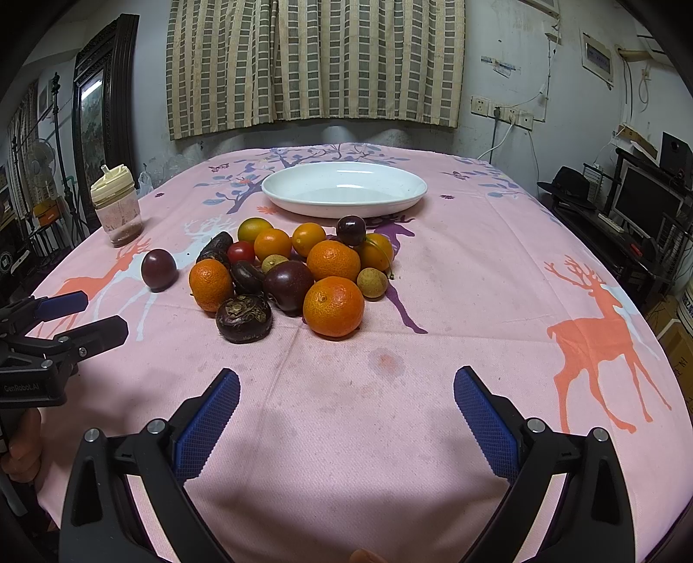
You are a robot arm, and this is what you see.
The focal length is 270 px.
- In terms of distance to the camera, which is greater: the white plate at pixel (333, 190) or the orange at pixel (333, 305)?
- The white plate is the more distant one.
- What's the orange at pixel (333, 305)'s width?
- 4.2 cm
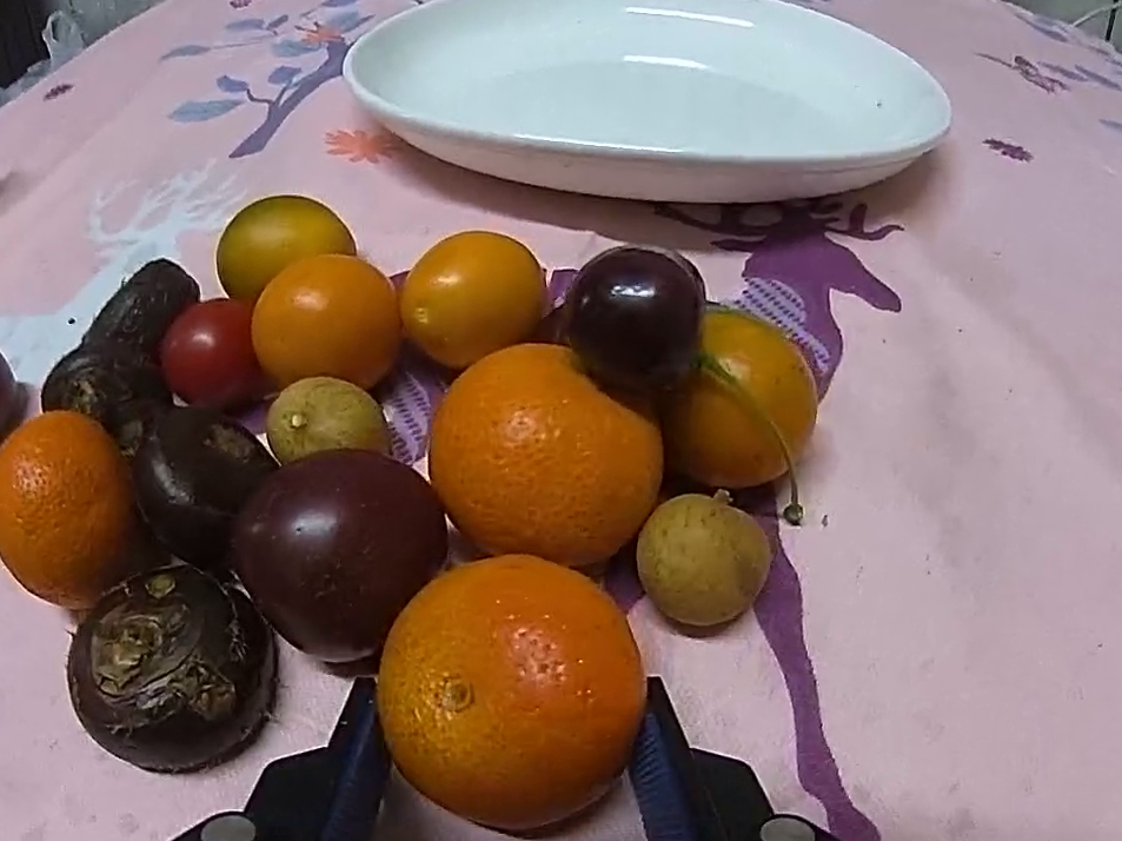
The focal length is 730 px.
- In terms of distance to the camera, which is greater: the orange at pixel (509, 682) or the white plate at pixel (601, 87)?
- The white plate is the more distant one.
